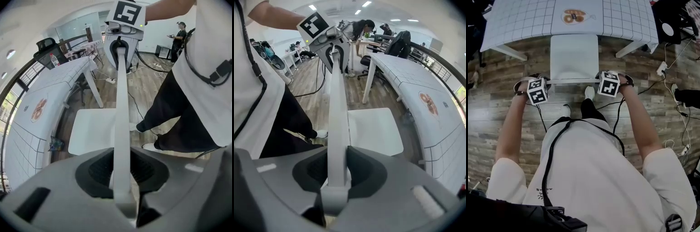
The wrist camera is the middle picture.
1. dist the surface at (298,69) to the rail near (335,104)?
roughly 3.570 m
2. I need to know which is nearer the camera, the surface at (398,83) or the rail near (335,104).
the rail near (335,104)
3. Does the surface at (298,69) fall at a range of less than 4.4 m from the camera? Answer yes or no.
yes
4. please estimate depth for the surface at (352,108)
roughly 1.113 m
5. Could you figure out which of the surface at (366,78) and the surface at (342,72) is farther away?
the surface at (366,78)
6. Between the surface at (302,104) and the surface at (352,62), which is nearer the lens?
the surface at (302,104)
